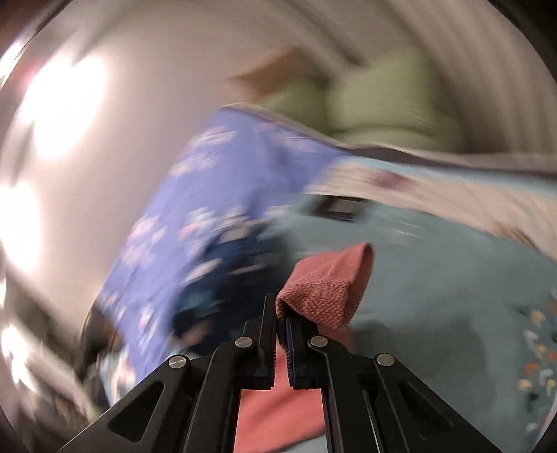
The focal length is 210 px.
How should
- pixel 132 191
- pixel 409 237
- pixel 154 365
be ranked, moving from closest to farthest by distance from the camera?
pixel 409 237 → pixel 154 365 → pixel 132 191

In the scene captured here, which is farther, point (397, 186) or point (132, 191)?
point (132, 191)

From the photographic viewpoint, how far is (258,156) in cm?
85.0

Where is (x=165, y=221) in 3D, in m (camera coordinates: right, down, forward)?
(-0.584, -0.117, 0.979)

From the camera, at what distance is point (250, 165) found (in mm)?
854

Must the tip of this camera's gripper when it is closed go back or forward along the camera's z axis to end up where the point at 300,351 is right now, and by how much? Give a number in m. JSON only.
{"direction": "back", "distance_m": 0.054}

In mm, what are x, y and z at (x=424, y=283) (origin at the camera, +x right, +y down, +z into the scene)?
(156, 42, 192)

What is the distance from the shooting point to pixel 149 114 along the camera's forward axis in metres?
0.936

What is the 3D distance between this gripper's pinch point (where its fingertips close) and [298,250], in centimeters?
26.7

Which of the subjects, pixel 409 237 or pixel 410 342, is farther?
pixel 409 237

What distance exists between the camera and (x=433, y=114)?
427 millimetres

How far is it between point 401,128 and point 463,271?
1.962 ft

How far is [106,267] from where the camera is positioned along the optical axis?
1116 millimetres

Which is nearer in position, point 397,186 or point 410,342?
point 410,342

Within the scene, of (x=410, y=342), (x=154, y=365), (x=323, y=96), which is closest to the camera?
(x=410, y=342)

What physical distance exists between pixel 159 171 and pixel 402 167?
1.217 m

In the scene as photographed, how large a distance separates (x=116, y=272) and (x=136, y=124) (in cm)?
92.1

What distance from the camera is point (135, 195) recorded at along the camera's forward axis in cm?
106.5

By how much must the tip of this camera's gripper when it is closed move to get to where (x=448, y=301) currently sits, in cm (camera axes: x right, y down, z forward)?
(16.5, 1.9, 2.8)

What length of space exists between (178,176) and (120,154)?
476 millimetres

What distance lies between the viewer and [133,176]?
40.52 inches

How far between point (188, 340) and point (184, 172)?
97.4 cm

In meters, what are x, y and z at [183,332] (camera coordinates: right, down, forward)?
(-0.136, 0.124, 0.264)

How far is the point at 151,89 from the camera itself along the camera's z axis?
0.877m

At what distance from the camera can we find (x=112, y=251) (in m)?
1.104

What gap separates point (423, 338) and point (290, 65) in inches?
50.81

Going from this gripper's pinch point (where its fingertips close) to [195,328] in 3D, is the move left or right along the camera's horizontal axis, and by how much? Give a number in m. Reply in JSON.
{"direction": "left", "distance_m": 0.119}
